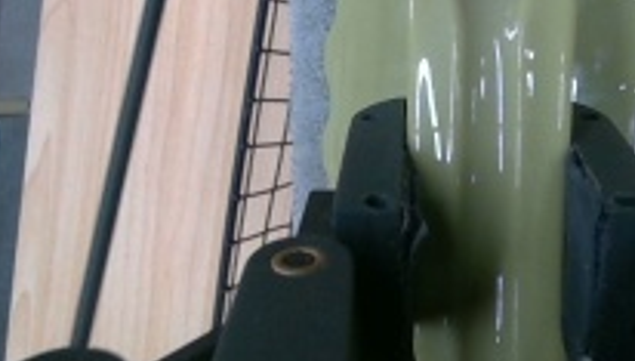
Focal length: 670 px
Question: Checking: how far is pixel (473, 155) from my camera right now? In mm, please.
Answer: Approximately 85 mm.

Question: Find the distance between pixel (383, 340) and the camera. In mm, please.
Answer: Approximately 81 mm.

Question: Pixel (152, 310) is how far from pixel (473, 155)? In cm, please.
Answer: Approximately 26 cm.

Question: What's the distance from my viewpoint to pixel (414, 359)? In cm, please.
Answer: Approximately 8 cm.

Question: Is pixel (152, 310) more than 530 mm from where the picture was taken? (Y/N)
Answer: N.

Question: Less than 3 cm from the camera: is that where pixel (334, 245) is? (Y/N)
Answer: N.

